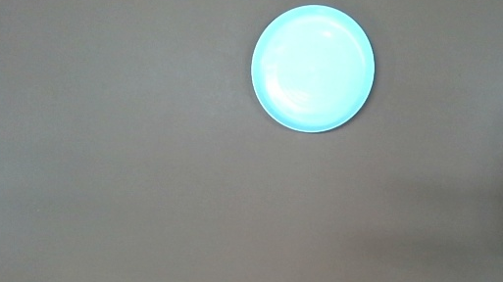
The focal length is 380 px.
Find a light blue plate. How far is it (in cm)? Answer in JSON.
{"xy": [313, 69], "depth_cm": 58.1}
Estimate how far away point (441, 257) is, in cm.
61.6
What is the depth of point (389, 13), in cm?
56.4
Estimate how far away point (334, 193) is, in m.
0.62
